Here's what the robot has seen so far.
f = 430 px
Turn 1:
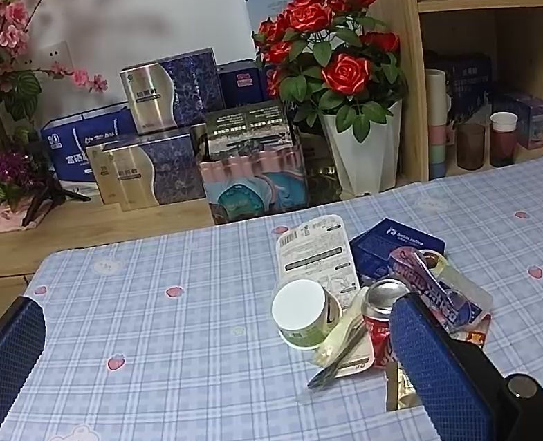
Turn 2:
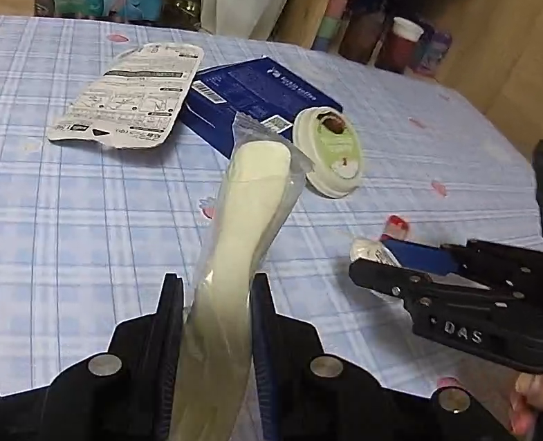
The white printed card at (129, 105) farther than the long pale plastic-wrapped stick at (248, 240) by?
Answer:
Around 206 millimeters.
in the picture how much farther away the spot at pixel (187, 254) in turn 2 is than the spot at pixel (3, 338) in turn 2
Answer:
Around 95 millimeters.
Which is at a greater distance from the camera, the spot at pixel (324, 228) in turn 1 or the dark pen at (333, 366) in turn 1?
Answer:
The spot at pixel (324, 228) in turn 1.
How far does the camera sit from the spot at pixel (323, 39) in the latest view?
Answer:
Around 707 millimeters.
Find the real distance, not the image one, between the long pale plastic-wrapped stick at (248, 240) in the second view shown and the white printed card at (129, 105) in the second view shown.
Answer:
Around 259 millimeters.
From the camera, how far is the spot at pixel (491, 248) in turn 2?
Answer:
Around 276 millimeters.
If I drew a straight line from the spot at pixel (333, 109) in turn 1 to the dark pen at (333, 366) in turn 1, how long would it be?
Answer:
Around 458 millimeters.
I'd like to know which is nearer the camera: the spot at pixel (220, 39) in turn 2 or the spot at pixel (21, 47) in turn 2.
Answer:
The spot at pixel (21, 47) in turn 2.
